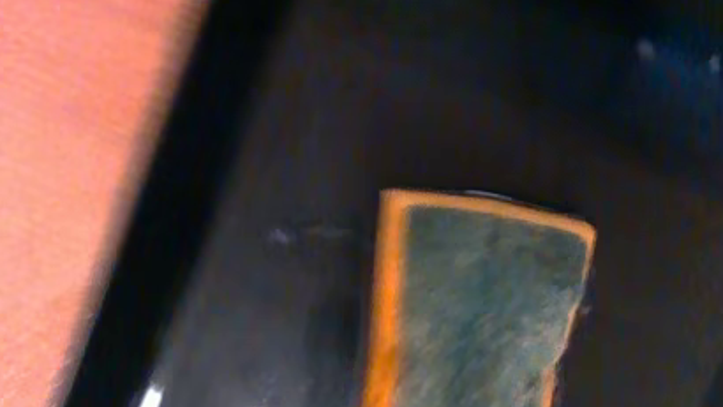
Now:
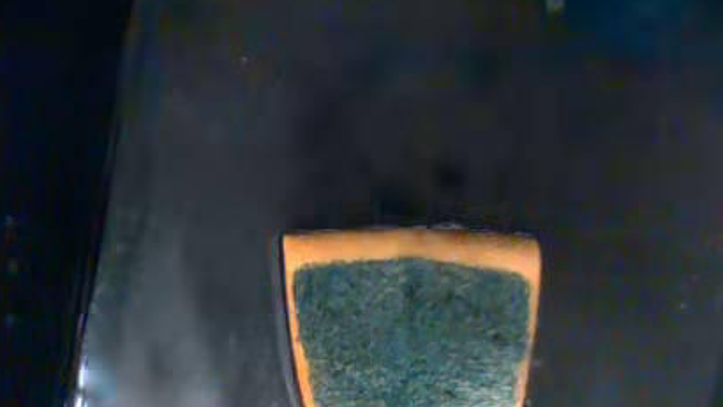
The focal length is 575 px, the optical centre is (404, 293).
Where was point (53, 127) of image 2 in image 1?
[229, 70]
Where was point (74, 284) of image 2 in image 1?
[209, 203]
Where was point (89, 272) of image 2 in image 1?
[221, 195]
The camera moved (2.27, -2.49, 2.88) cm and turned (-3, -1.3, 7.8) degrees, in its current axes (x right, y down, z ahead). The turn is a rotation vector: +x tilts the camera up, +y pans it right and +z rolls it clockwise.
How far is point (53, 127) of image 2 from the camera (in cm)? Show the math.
Same point in image 1: (229, 70)
Lens distortion: small
With the camera's turn undone = (229, 70) rotated by (3, 1.3, -7.8) degrees = (209, 62)
Disparity in x = 209 - 53 = 156 px
Pixels from centre = 209 - 404 = -195 px
Depth = (focal length * move right - pixels from centre * move ahead) / disparity = (575 * 2.27 - (-195) * 2.88) / 156 = (1305.25 - (-561.6)) / 156 = 1866.85 / 156 = 12.0 cm
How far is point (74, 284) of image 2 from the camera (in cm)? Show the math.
Same point in image 1: (209, 203)
Lens distortion: small
With the camera's turn undone = (209, 203) rotated by (3, 1.3, -7.8) degrees = (209, 199)
Disparity in x = 209 - 74 = 135 px
Pixels from centre = 209 - 404 = -195 px
Depth = (focal length * move right - pixels from centre * move ahead) / disparity = (575 * 2.27 - (-195) * 2.88) / 135 = (1305.25 - (-561.6)) / 135 = 1866.85 / 135 = 13.8 cm
